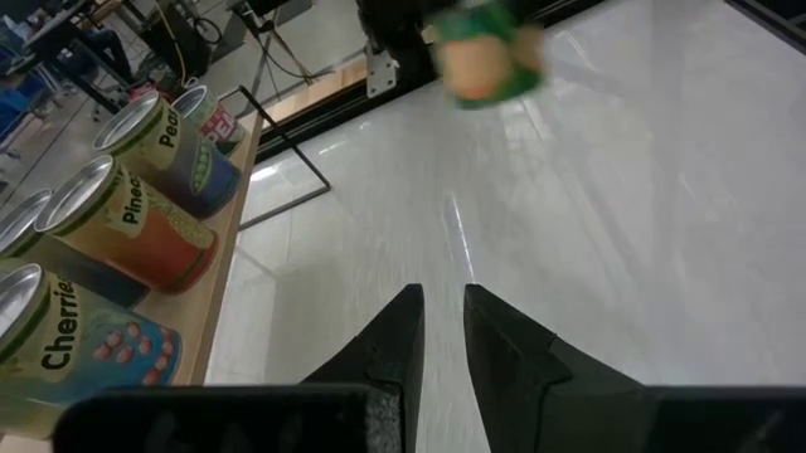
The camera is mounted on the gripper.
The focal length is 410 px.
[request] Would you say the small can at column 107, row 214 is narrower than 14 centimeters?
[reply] yes
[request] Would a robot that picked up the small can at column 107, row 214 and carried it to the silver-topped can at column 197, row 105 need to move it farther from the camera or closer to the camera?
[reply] farther
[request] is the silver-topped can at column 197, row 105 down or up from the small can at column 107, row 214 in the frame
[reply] up
